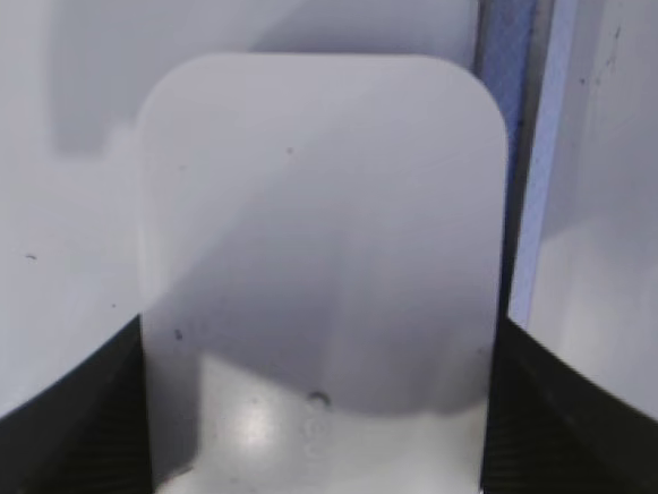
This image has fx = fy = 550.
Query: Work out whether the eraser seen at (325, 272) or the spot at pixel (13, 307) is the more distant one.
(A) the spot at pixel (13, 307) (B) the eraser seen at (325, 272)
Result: A
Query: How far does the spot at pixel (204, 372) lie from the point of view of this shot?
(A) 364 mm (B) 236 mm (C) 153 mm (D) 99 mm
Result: D
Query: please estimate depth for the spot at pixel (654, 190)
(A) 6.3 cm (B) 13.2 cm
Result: B
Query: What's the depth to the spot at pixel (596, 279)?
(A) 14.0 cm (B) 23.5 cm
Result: A
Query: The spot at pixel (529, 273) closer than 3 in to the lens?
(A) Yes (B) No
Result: B
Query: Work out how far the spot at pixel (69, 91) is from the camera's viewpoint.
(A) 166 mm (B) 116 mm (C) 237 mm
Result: B
